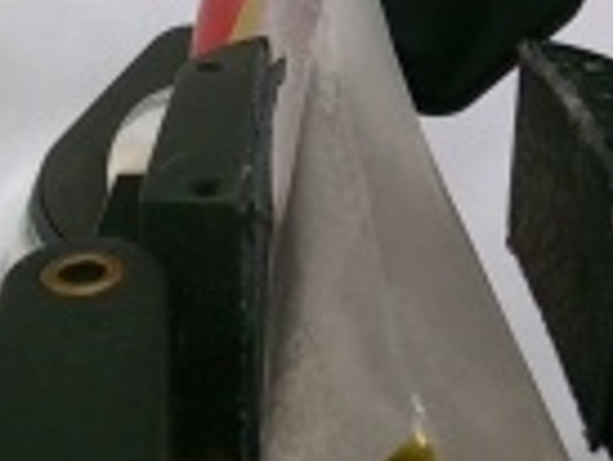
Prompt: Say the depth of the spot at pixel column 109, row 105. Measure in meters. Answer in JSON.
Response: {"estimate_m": 0.233}

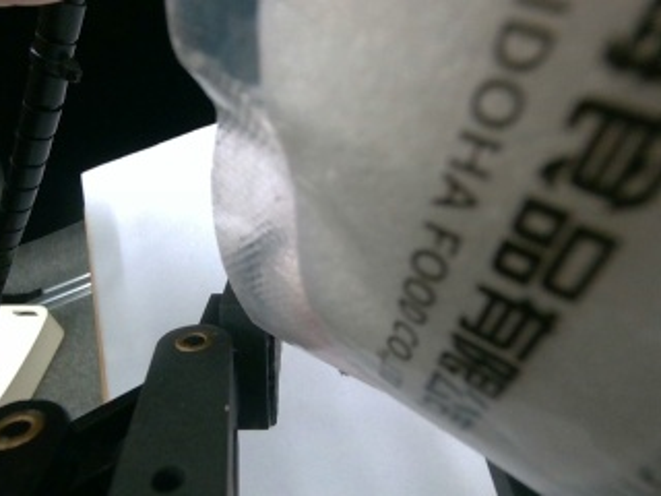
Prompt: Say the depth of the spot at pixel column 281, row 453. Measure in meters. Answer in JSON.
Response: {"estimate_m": 0.195}

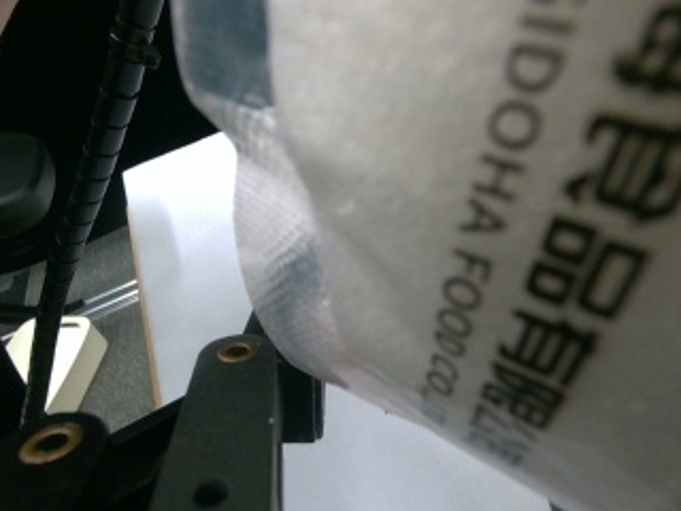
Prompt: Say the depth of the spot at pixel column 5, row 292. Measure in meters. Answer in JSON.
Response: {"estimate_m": 1.293}

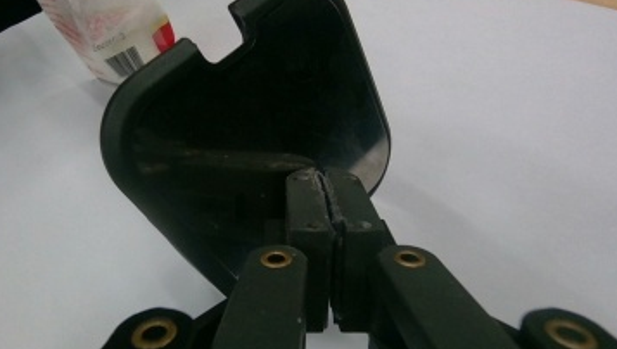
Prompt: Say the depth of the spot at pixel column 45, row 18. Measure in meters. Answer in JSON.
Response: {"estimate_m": 0.441}

